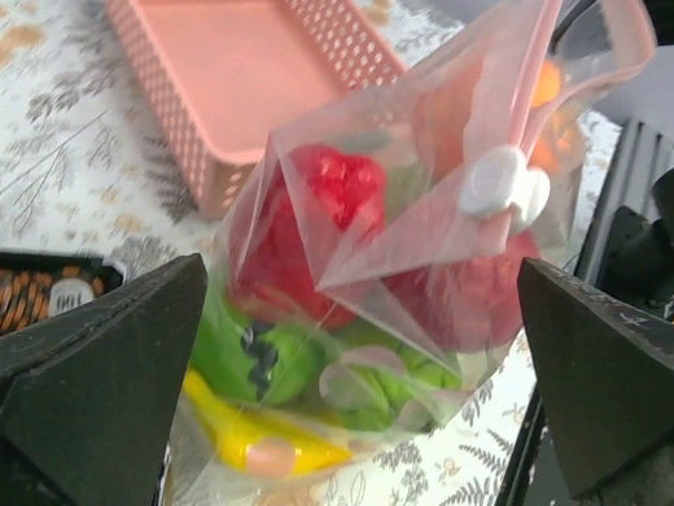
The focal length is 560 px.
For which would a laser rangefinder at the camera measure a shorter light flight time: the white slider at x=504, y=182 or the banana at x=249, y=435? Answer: the white slider
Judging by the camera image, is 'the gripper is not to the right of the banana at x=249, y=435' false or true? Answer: false
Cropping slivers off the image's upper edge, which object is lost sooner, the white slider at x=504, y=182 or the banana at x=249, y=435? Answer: the white slider
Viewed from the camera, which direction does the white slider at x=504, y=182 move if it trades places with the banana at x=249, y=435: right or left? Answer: left
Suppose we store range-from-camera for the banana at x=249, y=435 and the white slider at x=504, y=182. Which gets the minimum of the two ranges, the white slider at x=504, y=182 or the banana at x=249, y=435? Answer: the white slider
